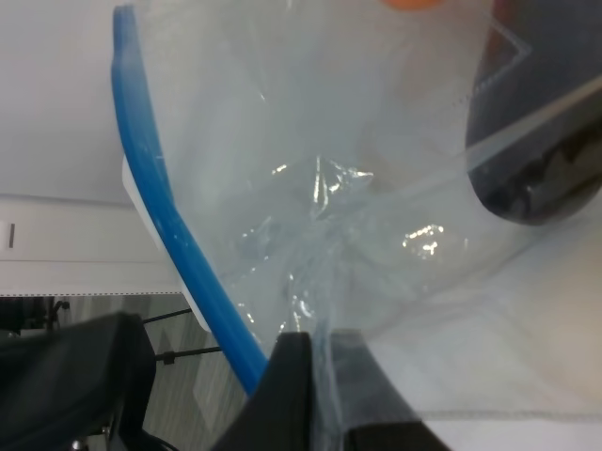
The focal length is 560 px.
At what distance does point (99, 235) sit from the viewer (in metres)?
1.565

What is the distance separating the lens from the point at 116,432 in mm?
629

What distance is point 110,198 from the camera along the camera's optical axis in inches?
39.71

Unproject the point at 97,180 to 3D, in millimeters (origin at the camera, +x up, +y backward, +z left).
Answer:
(83, -983, 348)

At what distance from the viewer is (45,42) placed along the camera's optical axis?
83.2 centimetres

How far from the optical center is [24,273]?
1.535 m

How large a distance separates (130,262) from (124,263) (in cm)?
1.6

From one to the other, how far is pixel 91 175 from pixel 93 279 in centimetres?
70.4

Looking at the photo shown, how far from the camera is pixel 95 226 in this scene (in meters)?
1.546

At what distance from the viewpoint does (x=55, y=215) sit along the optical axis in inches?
58.56

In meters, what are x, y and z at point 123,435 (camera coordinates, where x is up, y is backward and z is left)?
(-0.226, -0.624, 0.191)

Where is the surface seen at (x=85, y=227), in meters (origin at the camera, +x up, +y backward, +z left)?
(0.003, -1.539, 0.577)

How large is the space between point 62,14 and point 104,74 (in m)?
0.103

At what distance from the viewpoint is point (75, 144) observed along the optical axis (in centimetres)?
93.2

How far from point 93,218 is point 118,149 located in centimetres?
62.2

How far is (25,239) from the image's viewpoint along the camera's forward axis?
1.498m
